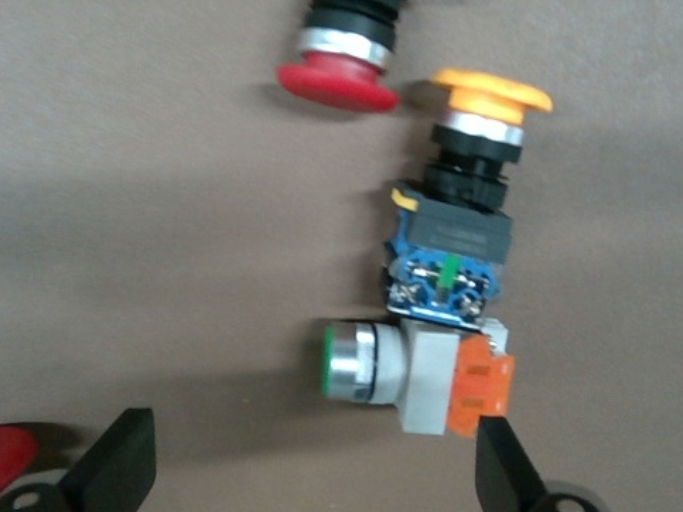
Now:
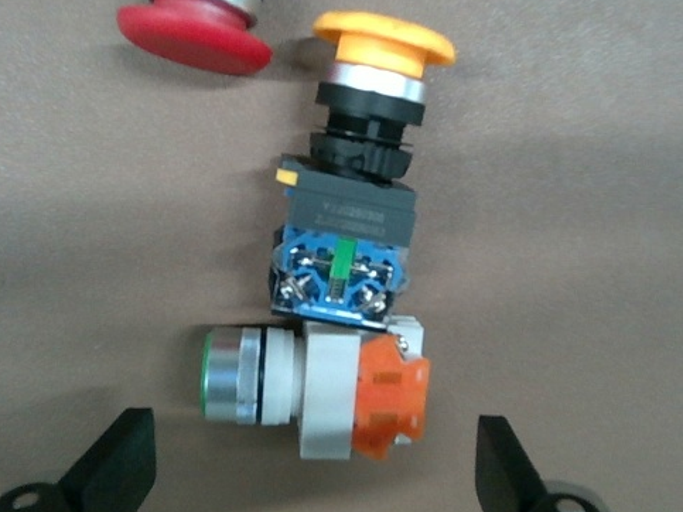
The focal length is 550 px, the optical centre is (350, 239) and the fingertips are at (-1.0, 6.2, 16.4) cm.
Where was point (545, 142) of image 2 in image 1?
[616, 173]
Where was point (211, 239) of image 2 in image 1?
[331, 247]
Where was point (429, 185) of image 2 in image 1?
[515, 208]
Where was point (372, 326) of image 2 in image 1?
[468, 326]
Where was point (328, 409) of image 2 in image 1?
[429, 393]
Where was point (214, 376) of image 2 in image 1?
[337, 363]
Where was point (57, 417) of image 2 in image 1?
[193, 390]
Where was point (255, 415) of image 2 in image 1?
[367, 395]
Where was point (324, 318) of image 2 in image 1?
[430, 319]
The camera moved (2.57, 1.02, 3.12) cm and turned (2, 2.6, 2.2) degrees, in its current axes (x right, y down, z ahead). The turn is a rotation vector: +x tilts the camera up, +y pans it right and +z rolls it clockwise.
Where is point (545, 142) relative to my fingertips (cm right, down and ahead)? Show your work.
Same point in image 1: (616, 173)
Lens distortion: small
With the camera's turn undone = (616, 173) rotated by (-2, -2.6, -2.2) degrees = (583, 184)
Shift in y = 184 - 142 = 42 px
Pixels from centre = 184 - 239 = -55 px
Depth = (focal length * move down - pixels from centre * move ahead) / shift = (550 * 1.02 - (-55) * 3.12) / 42 = (561 - (-171.6)) / 42 = 732.6 / 42 = 17.4 cm
Right of the camera = (x - centre x) * depth / focal length = (545 - 350) * 17.4 / 550 = 6.2 cm
Down from the camera = (y - centre y) * depth / focal length = (142 - 239) * 17.4 / 550 = -3.1 cm
From the fingertips = (right, down, depth) - fingertips = (6.2, -3.1, 17.4) - (-1.0, 6.2, 16.4) = (7.2, -9.3, 1.0) cm
Between the fingers? no
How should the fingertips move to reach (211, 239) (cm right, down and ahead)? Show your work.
Same point in image 1: (331, 247)
Lens distortion: small
With the camera's turn undone = (331, 247) rotated by (-2, -2.6, -2.2) degrees = (307, 267)
Shift in x = 307 - 211 = 96 px
Pixels from centre = 307 - 350 = -43 px
Depth = (focal length * move right - pixels from centre * move ahead) / shift = (550 * 2.57 - (-43) * 3.12) / 96 = (1413.5 - (-134.16)) / 96 = 1547.66 / 96 = 16.1 cm
Right of the camera = (x - centre x) * depth / focal length = (211 - 350) * 16.1 / 550 = -4.1 cm
Down from the camera = (y - centre y) * depth / focal length = (239 - 239) * 16.1 / 550 = 0.0 cm
From the fingertips = (right, down, depth) - fingertips = (-4.1, 0.0, 16.1) - (-1.0, 6.2, 16.4) = (-3.1, -6.2, -0.3) cm
Between the fingers? no
